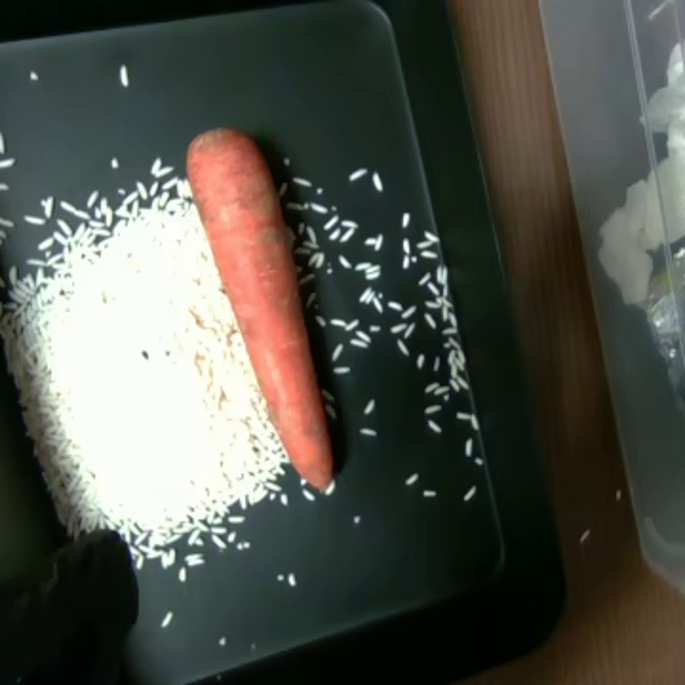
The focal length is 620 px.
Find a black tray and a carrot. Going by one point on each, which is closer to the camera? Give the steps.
Black tray: pixel (423, 600), depth ≈ 26.7 cm
Carrot: pixel (229, 172), depth ≈ 21.5 cm
Comparison: 21.5 < 26.7
Closer to the camera: carrot
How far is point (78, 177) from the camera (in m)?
0.223
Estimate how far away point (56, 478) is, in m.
0.228
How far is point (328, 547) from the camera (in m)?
0.255
